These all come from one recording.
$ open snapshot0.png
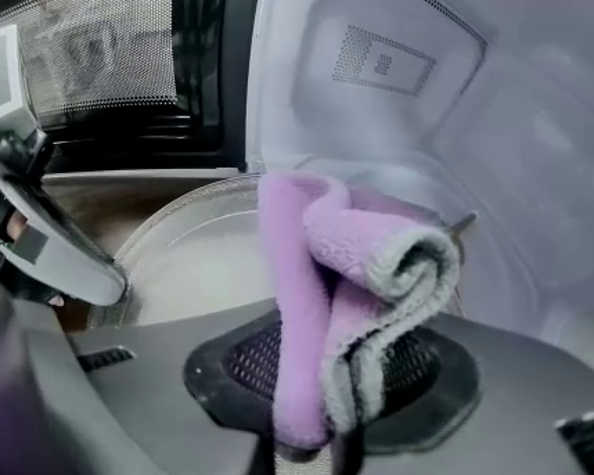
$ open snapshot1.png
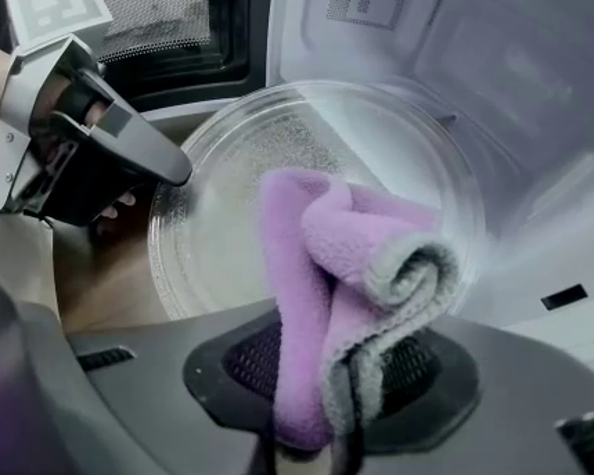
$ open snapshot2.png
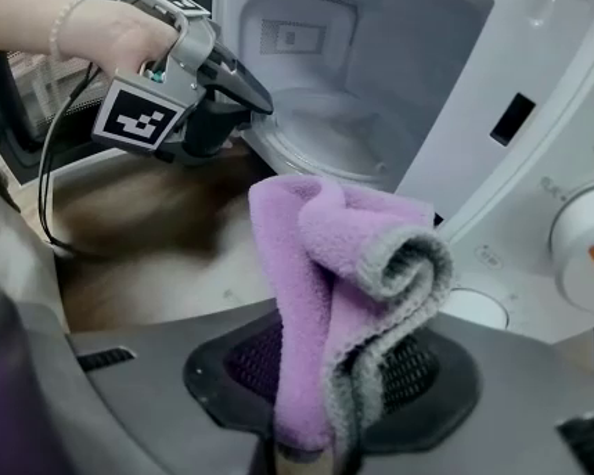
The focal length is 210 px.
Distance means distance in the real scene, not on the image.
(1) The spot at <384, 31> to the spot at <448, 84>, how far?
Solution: 0.154 meters
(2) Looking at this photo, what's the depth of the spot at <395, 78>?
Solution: 0.279 meters
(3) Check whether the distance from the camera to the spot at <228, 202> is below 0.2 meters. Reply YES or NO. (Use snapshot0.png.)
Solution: YES
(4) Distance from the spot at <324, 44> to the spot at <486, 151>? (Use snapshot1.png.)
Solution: 0.264 meters
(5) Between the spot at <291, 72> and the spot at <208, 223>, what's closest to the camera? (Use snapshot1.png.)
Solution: the spot at <208, 223>
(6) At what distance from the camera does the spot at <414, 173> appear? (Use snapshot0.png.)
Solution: 0.228 meters
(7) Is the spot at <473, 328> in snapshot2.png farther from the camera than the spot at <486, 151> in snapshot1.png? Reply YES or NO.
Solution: NO
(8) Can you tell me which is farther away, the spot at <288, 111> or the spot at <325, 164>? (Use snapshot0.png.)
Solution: the spot at <325, 164>
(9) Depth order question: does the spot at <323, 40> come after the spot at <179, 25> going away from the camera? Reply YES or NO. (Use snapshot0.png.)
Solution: YES
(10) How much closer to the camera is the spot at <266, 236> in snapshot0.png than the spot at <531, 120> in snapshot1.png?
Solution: 0.041 meters
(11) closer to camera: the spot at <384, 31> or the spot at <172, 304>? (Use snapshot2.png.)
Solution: the spot at <172, 304>
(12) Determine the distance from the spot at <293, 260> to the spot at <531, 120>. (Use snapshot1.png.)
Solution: 0.351 meters
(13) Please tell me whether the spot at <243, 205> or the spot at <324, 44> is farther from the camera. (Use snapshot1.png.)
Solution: the spot at <324, 44>
